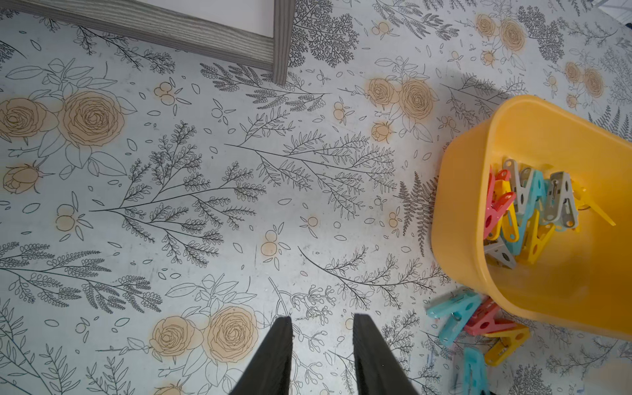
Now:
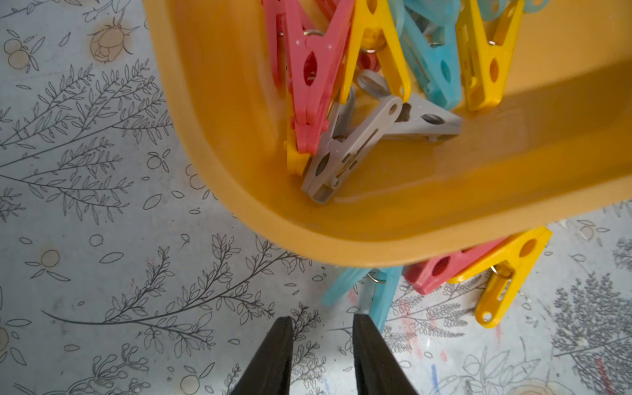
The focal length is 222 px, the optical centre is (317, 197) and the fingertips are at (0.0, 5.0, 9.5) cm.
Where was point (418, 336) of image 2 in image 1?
[456, 355]
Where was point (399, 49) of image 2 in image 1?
[505, 220]
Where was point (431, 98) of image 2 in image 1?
[505, 247]
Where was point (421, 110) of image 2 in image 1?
[502, 249]
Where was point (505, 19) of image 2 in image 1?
[546, 228]
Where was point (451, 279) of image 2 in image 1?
[483, 334]
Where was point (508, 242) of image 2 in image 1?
[513, 329]
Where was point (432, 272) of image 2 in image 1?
[479, 326]
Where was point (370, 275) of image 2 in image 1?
[452, 314]
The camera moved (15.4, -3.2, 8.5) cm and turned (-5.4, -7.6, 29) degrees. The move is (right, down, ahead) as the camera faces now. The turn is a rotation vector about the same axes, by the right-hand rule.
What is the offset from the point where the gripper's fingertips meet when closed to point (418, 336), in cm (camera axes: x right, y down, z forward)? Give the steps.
Same point in image 1: (456, 355)
Lens distortion: small
Corrected for the turn = (456, 355) rotated by (5.4, 7.6, -29) degrees = (553, 244)
Shift in x = 553 - 418 = 135 px
Pixels from centre = 553 - 317 = 236 px
Depth = (focal length * move right - pixels from centre * move ahead) / shift = (222 * 15.4 - 236 * 8.5) / 135 = (3418.8 - 2006) / 135 = 1412.8 / 135 = 10.5 cm
Right of the camera ≈ 4.7 cm
Down from the camera ≈ 6.2 cm
From the fingertips = (right, down, depth) - fingertips = (4.7, 6.2, 10.5) - (0.0, 5.0, 9.5) = (4.7, 1.2, 1.0) cm
Between the fingers? maybe
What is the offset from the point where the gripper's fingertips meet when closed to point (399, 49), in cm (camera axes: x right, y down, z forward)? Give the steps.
Same point in image 1: (505, 220)
Lens distortion: small
Corrected for the turn = (505, 220) rotated by (5.4, 7.6, -29) degrees = (544, 85)
Shift in x = 544 - 399 = 145 px
Pixels from centre = 544 - 317 = 227 px
Depth = (focal length * move right - pixels from centre * move ahead) / shift = (222 * 15.4 - 227 * 8.5) / 145 = (3418.8 - 1929.5) / 145 = 1489.3 / 145 = 10.3 cm
Right of the camera ≈ 3.8 cm
Down from the camera ≈ -6.4 cm
From the fingertips = (right, down, depth) - fingertips = (3.8, -6.4, 10.3) - (0.0, 5.0, 9.5) = (3.8, -11.4, 0.8) cm
Between the fingers? no
